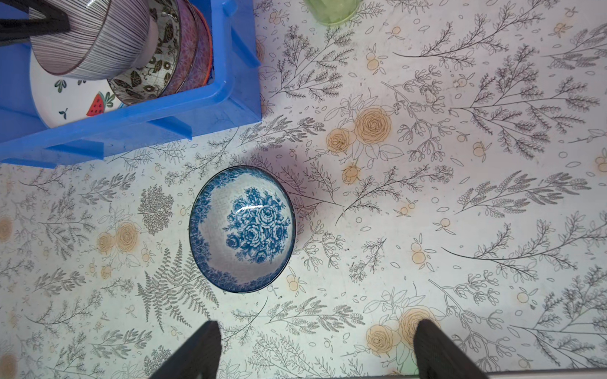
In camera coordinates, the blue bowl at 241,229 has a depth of 29.8 cm.
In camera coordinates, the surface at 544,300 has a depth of 21.1 cm.
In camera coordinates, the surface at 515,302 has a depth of 21.8 cm.
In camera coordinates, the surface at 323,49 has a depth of 30.1 cm.
